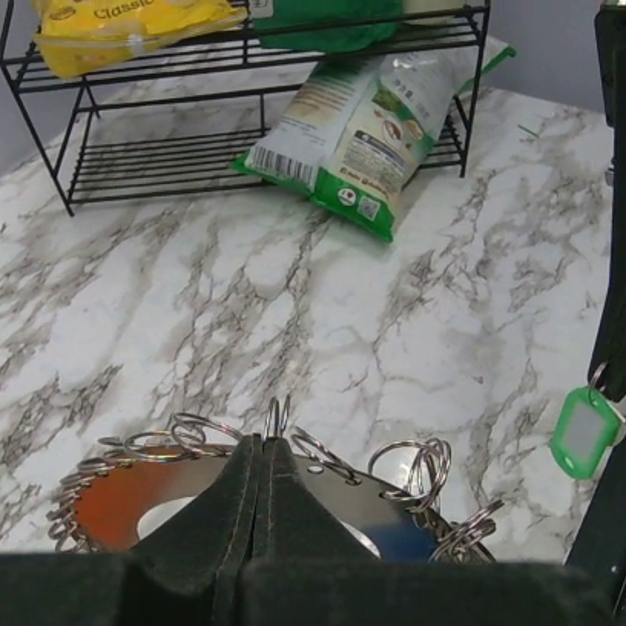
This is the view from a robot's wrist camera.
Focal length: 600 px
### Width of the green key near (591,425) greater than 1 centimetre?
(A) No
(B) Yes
B

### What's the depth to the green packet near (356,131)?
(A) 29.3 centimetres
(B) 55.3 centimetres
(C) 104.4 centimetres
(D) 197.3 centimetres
B

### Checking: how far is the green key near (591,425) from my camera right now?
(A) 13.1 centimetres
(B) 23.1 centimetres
B

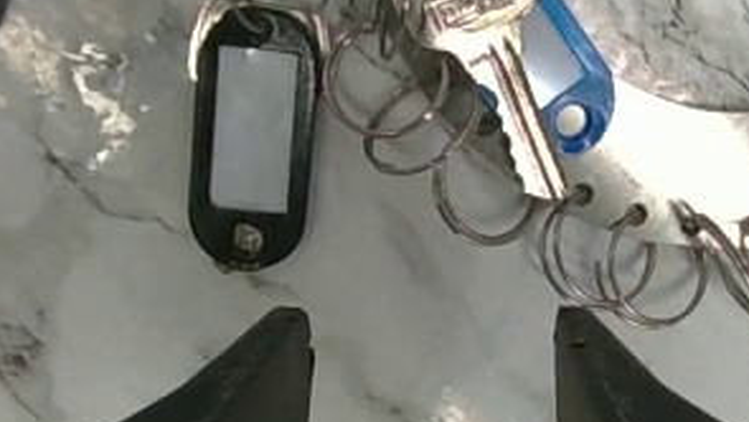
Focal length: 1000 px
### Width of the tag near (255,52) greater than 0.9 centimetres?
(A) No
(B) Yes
B

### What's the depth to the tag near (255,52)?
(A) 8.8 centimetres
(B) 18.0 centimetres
B

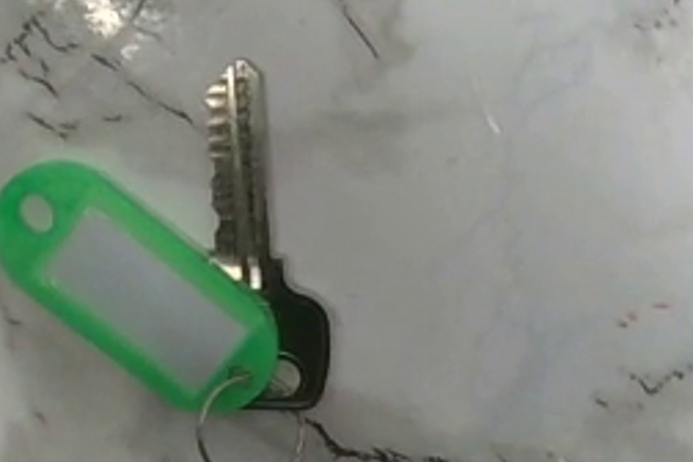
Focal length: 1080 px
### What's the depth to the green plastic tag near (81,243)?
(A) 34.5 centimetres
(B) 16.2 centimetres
B

